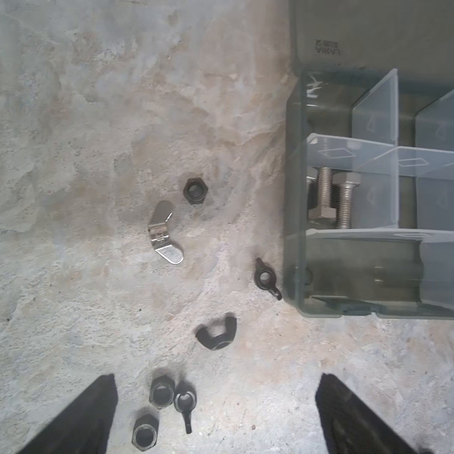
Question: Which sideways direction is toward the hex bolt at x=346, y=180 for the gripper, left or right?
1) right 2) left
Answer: 1

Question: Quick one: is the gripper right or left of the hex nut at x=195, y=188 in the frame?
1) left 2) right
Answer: 2

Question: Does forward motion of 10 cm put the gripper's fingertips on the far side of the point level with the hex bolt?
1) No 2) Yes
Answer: 1

